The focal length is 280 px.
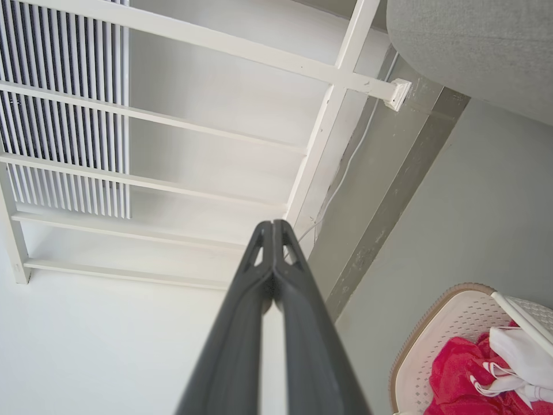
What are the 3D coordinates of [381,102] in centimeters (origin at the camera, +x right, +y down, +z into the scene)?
(29.5, -29.4, 79.8)

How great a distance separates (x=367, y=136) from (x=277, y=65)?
0.350 metres

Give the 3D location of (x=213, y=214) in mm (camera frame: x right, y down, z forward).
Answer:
(-252, 31, 1121)

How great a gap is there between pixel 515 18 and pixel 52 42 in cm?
87.7

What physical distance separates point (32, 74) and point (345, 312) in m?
1.110

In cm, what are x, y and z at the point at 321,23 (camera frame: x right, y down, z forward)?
(13.4, -54.7, 82.9)

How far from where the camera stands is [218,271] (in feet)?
3.512

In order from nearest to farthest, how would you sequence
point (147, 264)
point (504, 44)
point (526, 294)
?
point (504, 44), point (526, 294), point (147, 264)

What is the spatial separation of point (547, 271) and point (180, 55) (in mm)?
975

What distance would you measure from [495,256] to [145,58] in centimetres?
99.7

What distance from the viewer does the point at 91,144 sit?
76.9 centimetres

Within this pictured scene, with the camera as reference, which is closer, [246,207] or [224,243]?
[224,243]

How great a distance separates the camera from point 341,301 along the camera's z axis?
915 mm

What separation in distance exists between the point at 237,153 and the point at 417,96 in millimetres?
593

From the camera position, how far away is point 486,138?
21.35 inches

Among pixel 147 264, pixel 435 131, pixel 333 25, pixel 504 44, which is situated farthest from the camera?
pixel 147 264

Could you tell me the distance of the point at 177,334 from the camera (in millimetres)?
988

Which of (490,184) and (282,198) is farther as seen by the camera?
(282,198)

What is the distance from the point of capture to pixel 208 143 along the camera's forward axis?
3.208ft

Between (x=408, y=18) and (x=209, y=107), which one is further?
(x=209, y=107)

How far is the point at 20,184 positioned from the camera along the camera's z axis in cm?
83.9

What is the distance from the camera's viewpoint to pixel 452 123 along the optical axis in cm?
61.5

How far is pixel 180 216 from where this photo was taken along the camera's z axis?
3.626 ft
